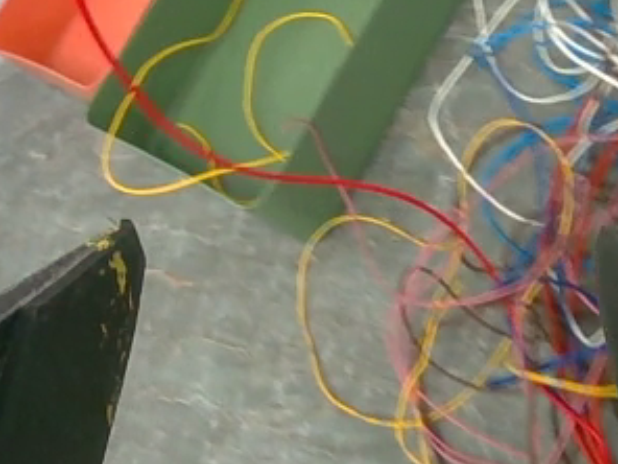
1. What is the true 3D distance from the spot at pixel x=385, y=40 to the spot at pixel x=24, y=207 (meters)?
0.338 meters.
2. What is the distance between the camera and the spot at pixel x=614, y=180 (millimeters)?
358 millimeters.
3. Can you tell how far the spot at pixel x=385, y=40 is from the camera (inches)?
16.6 inches.
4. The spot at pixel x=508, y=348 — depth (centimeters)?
37.1 centimeters.
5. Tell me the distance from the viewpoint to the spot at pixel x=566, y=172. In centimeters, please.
36.8 centimeters.
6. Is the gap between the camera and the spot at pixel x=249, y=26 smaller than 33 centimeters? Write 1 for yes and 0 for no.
0
